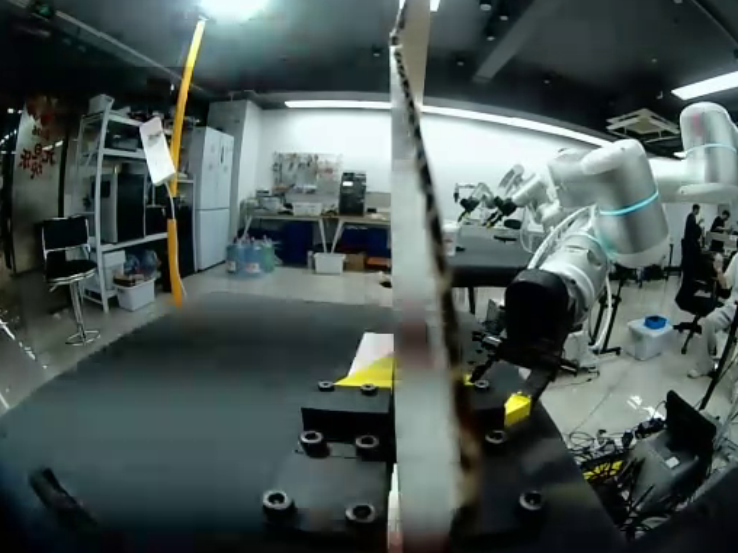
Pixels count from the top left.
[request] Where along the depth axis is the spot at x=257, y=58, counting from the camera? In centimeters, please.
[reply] around 368.1 centimeters
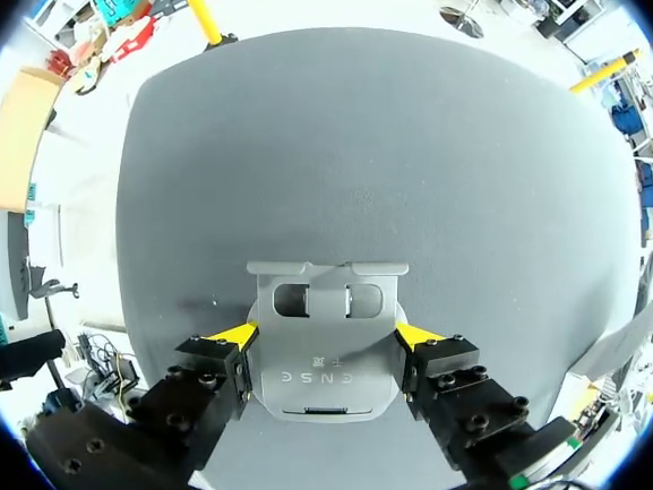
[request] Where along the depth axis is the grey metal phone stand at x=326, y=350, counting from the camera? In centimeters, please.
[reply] around 9.6 centimeters
